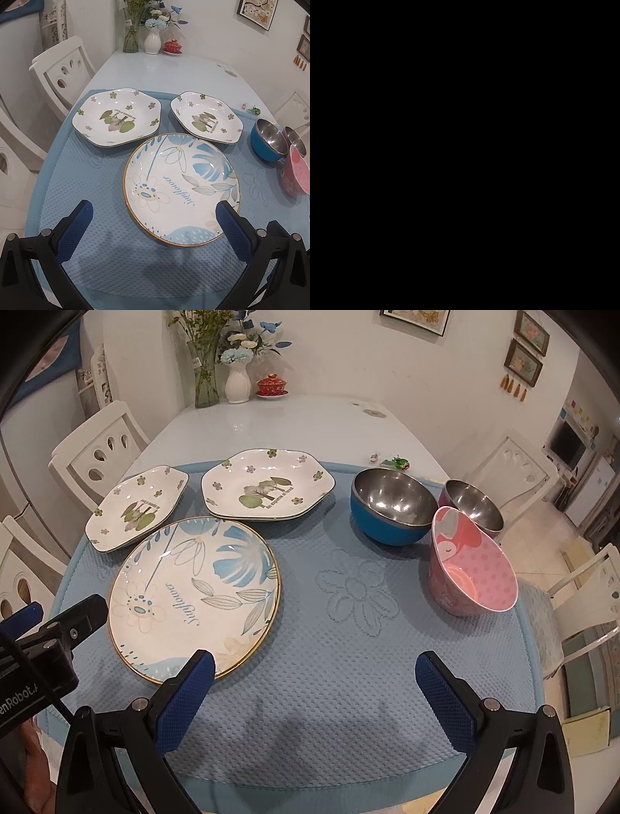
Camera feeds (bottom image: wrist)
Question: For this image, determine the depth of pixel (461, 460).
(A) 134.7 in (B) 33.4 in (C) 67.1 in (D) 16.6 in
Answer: (B) 33.4 in

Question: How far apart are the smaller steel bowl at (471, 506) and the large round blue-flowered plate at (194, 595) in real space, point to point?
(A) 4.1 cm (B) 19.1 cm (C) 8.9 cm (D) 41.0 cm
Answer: (D) 41.0 cm

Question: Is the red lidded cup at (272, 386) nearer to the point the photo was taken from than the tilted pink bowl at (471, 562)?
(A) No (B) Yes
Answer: (A) No

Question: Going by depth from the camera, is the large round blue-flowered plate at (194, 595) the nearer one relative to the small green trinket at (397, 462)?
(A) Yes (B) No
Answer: (A) Yes

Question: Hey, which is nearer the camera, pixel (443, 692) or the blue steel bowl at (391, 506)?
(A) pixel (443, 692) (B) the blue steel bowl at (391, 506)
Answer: (A) pixel (443, 692)

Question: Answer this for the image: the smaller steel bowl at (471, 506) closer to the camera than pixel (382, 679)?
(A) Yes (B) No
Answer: (B) No

